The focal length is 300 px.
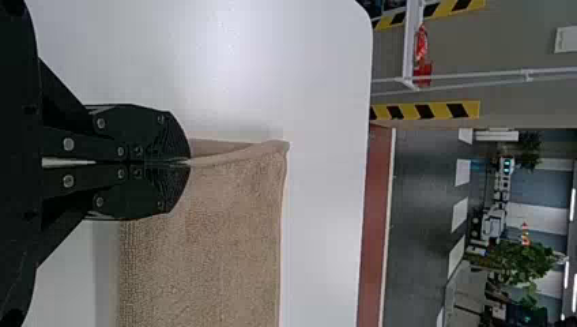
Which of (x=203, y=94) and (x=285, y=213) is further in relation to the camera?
(x=285, y=213)

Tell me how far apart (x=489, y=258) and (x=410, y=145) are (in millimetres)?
5871

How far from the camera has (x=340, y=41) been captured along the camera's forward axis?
399 mm

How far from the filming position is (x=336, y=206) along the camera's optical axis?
16.48 inches

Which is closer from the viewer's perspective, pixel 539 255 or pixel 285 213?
pixel 285 213

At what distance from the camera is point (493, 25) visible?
163.4 cm

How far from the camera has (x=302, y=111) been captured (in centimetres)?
34.5

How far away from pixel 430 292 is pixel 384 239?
2.453m

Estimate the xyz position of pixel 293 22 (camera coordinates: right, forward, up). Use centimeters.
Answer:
(0.5, 32.3, 15.3)

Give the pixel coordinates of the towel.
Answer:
(223, 230)

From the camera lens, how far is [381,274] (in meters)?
2.894

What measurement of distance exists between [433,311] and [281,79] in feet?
18.690

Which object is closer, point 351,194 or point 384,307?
point 351,194

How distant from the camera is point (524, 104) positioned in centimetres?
154.8

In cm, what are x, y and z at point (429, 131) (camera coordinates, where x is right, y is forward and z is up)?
(189.6, 396.0, 41.5)

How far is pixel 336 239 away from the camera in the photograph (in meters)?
0.425

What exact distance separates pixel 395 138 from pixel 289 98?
9.203 ft

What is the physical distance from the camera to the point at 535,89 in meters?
1.515
